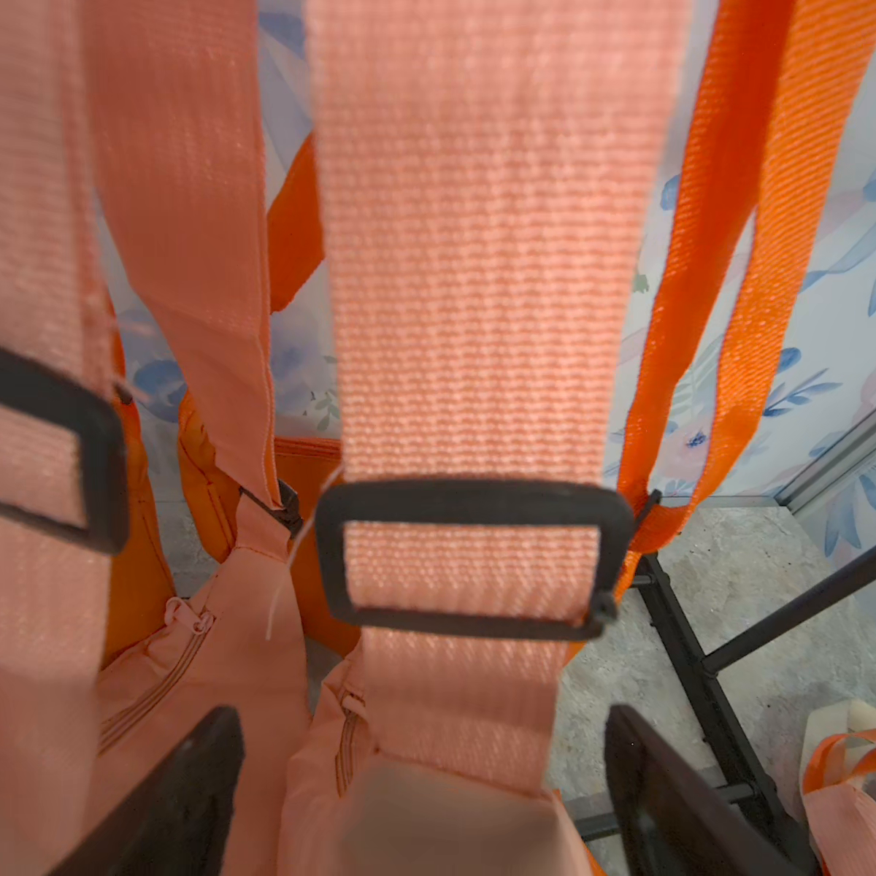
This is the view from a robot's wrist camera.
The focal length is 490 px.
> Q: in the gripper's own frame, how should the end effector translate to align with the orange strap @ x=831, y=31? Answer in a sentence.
The gripper is lined up with the orange strap @ x=831, y=31 once it moves 6.6 cm right and 10.8 cm up.
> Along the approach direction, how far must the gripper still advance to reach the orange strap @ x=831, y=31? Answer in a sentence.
The axial distance from the jaws to the orange strap @ x=831, y=31 is 3.6 cm.
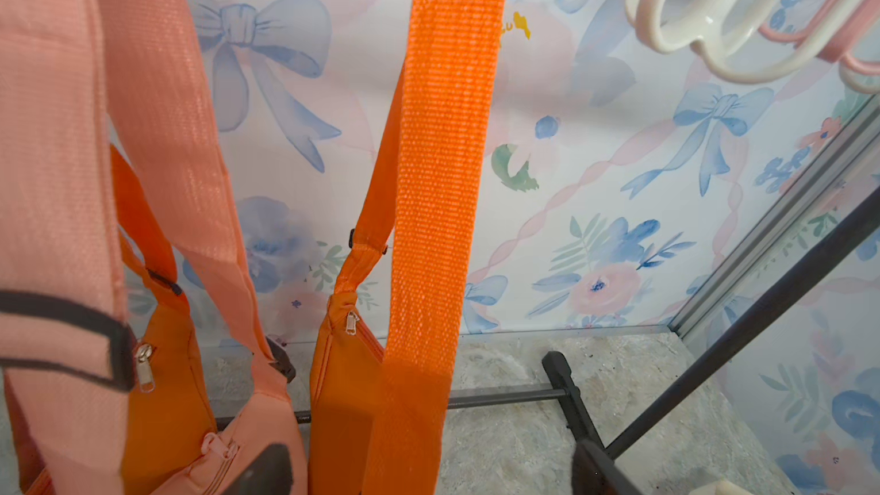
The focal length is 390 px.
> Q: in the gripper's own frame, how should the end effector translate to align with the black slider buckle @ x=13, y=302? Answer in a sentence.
The gripper is lined up with the black slider buckle @ x=13, y=302 once it moves 11.3 cm left and 2.7 cm up.
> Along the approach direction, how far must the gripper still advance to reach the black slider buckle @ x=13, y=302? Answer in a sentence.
The axial distance from the jaws to the black slider buckle @ x=13, y=302 is 2.3 cm.
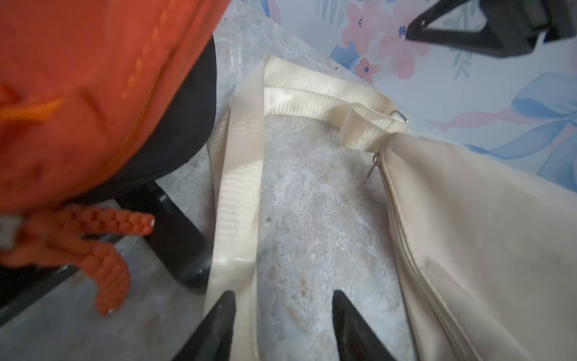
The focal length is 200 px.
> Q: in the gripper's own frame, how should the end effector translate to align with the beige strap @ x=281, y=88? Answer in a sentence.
The gripper is lined up with the beige strap @ x=281, y=88 once it moves 0.3 cm left and 7.5 cm up.
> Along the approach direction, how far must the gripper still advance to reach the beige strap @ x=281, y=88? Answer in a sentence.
The axial distance from the jaws to the beige strap @ x=281, y=88 is 18.5 cm.
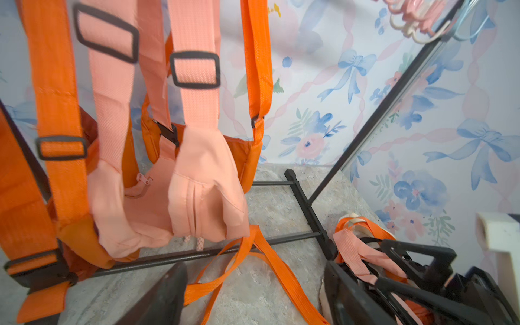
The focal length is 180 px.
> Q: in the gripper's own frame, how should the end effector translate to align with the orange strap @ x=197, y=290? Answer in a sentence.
The gripper is lined up with the orange strap @ x=197, y=290 once it moves 9.5 cm left and 21.5 cm down.
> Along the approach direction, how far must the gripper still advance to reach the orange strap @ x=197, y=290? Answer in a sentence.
The axial distance from the jaws to the orange strap @ x=197, y=290 is 11.6 cm.
